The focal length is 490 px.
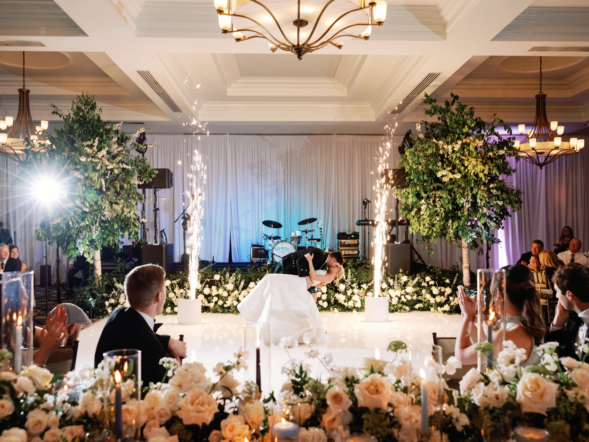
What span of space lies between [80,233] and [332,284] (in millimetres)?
3954

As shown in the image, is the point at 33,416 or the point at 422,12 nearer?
the point at 33,416

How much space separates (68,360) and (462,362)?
87.7 inches

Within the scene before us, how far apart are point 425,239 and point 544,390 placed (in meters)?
6.28

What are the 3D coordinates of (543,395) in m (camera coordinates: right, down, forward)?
(0.73, 0.52, 1.44)

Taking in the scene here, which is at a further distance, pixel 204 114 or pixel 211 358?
pixel 204 114

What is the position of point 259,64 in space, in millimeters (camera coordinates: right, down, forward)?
(-599, -2705, 8547)

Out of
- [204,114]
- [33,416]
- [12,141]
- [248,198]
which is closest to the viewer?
[33,416]

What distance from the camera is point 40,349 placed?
2.21 meters

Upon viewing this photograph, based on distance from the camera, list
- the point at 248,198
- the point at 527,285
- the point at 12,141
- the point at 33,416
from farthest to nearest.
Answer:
1. the point at 248,198
2. the point at 12,141
3. the point at 527,285
4. the point at 33,416

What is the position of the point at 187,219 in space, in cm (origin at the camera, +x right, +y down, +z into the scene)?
(-228, -4, 1057)

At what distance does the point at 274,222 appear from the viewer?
11951mm

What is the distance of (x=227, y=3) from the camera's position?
13.0 feet

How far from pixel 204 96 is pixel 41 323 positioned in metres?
5.06

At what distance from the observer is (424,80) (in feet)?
24.8

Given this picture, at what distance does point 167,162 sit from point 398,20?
8028 mm

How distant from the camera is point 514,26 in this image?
580 centimetres

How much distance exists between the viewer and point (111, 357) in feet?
4.62

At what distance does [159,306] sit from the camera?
2.66 metres

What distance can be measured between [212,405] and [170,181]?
29.5 feet

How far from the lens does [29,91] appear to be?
25.5 feet

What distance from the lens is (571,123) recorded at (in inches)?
407

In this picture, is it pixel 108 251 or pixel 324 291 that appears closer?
pixel 324 291
